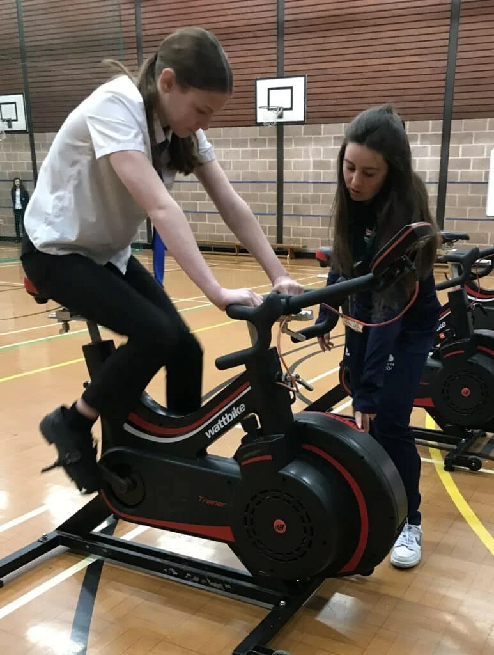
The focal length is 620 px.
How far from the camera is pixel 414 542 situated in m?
2.13

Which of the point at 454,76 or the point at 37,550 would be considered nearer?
the point at 37,550

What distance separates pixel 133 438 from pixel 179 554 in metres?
0.44

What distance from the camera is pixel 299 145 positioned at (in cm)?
1093

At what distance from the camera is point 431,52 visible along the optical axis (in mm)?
9586

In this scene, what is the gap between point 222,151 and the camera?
11625 millimetres

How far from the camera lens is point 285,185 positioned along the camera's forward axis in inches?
442

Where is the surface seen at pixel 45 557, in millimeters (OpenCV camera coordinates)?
(-690, 787, 2121)

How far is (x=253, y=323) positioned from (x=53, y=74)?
12.2 metres

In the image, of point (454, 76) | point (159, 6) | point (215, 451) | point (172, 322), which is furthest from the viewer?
point (159, 6)

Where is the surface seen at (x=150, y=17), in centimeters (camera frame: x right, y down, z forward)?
(-178, -572, 1144)

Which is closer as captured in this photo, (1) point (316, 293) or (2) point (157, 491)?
(1) point (316, 293)

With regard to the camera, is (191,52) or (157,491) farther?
(157,491)

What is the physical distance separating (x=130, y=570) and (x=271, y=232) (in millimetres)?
9801

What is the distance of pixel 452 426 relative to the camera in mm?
3098

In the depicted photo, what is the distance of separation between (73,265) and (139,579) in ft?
3.41

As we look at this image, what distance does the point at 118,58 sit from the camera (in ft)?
39.1

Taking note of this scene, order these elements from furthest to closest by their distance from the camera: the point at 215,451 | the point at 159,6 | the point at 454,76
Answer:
the point at 159,6
the point at 454,76
the point at 215,451

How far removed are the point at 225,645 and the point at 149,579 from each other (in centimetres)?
41

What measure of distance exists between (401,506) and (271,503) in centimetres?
35

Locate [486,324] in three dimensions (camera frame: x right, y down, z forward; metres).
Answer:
(1.37, -0.02, 3.53)

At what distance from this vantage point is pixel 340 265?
6.57 ft

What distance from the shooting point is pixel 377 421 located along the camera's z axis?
2051mm
